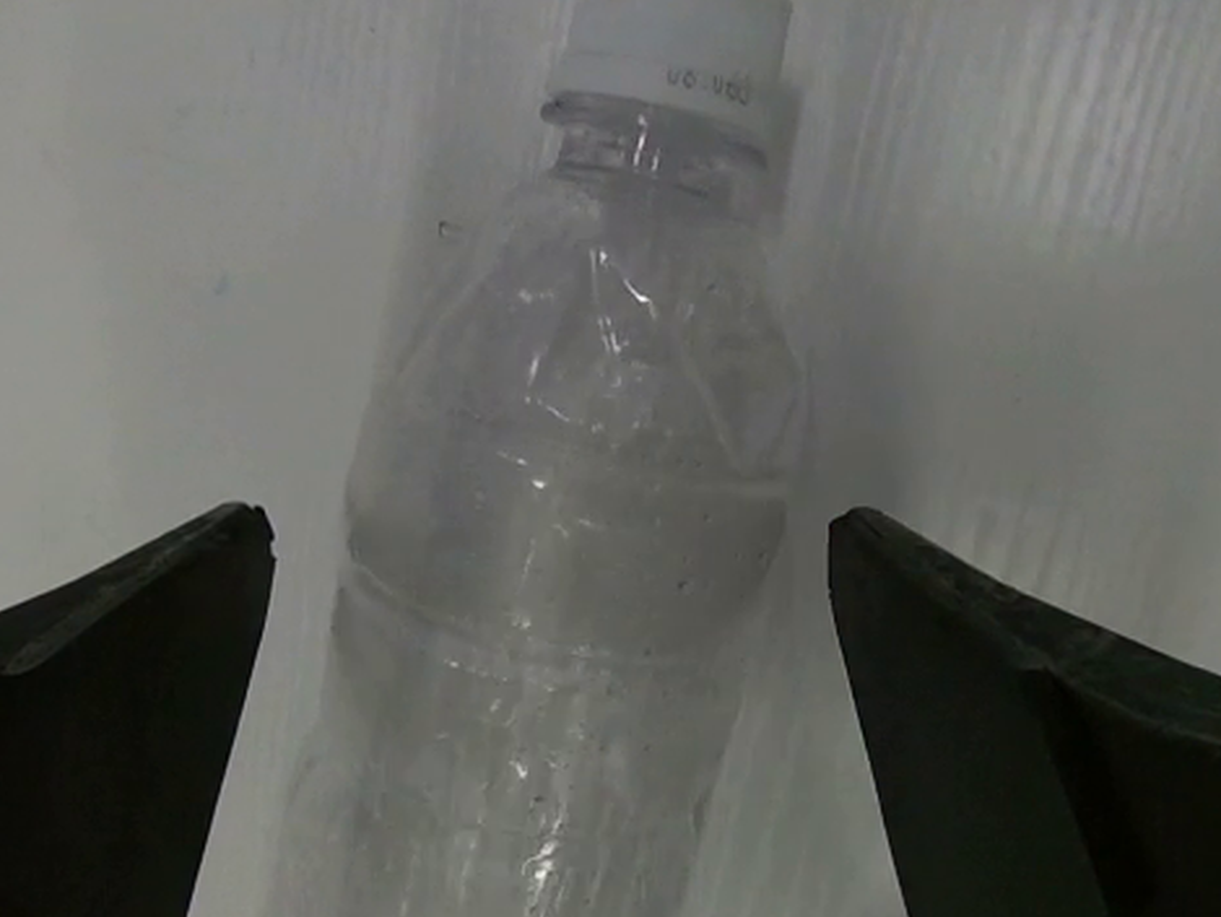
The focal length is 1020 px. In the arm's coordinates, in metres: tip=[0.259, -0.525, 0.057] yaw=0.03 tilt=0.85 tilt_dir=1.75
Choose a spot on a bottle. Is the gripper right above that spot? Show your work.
Bottle: pixel (583, 427)
Where the gripper would land: (546, 512)
Offset right in the picture ≈ 0.006 m
Offset up in the picture ≈ 0.013 m
Picture right, in the arm's axes = (cos(yaw), sin(yaw)) = (cos(0.03), sin(0.03)) = (1.000, 0.030)
Picture up, in the arm's axes = (-sin(yaw), cos(yaw)) = (-0.030, 1.000)
Move = offset right × picture right + offset up × picture up = 0.006 × (1.000, 0.030) + 0.013 × (-0.030, 1.000) = (0.006, 0.013) m
New position = tip + move = (0.259, -0.525) + (0.006, 0.013) = (0.265, -0.512) m
Distance to move = √(0.006² + 0.013²) = 0.014 m
Lined up (within 0.02 m)? 0.014 < 0.02, so yes
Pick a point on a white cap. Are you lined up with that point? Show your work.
White cap: pixel (679, 29)
Where the gripper would land: (546, 512)
Offset right in the picture ≈ 0.019 m
Offset up in the picture ≈ 0.069 m
Picture right, in the arm's axes = (cos(yaw), sin(yaw)) = (cos(0.03), sin(0.03)) = (1.000, 0.030)
Picture up, in the arm's axes = (-sin(yaw), cos(yaw)) = (-0.030, 1.000)
Move = offset right × picture right + offset up × picture up = 0.019 × (1.000, 0.030) + 0.069 × (-0.030, 1.000) = (0.017, 0.070) m
New position = tip + move = (0.259, -0.525) + (0.017, 0.070) = (0.276, -0.455) m
Distance to move = √(0.017² + 0.070²) = 0.072 m
Lined up (within 0.02 m)? 0.072 ≥ 0.02, so no
